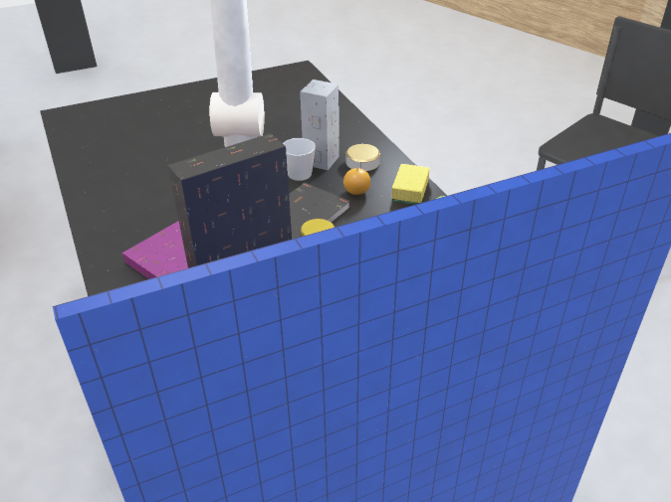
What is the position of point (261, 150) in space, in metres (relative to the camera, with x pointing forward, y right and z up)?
(1.170, -0.127, 0.172)

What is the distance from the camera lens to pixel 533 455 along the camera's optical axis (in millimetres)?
1257

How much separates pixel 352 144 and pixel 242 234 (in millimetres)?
646

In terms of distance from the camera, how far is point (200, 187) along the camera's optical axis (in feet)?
3.70

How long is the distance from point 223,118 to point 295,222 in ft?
0.89

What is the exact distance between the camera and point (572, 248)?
92.2 cm

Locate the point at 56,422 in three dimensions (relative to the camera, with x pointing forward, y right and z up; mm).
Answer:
(2141, -871, -537)

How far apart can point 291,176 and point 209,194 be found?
1.738 ft

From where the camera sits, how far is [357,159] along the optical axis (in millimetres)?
1666

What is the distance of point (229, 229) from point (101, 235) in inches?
17.05

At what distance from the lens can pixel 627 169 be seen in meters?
0.87

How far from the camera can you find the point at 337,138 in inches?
67.03

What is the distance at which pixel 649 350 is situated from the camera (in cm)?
234.2

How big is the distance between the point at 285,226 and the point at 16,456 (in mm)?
1325

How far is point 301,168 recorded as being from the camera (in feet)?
5.35

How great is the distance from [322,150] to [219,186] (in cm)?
55.6

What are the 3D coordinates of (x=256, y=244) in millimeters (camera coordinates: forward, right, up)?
(1266, -147, 13)

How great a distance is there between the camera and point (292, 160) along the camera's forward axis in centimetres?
161.5
